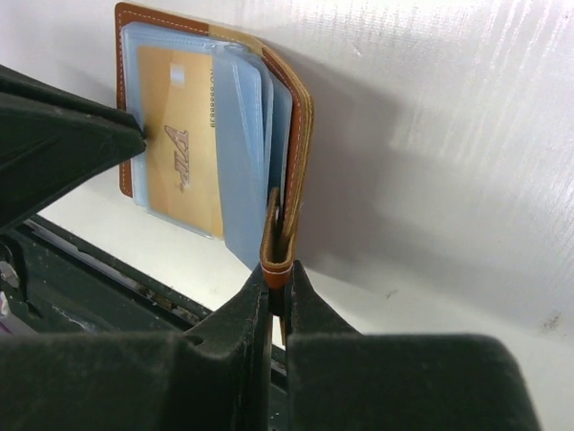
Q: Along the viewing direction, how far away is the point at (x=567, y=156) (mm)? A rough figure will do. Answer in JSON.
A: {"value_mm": 118}
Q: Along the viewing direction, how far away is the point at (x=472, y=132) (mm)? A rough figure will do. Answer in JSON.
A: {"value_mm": 130}
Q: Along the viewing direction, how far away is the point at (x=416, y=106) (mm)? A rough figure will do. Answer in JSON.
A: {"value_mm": 136}
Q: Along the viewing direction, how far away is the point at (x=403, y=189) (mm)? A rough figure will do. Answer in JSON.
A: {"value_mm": 150}
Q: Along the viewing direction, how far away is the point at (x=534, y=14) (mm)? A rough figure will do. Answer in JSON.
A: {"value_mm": 110}
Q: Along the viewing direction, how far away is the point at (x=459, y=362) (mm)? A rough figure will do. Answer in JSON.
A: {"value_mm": 32}
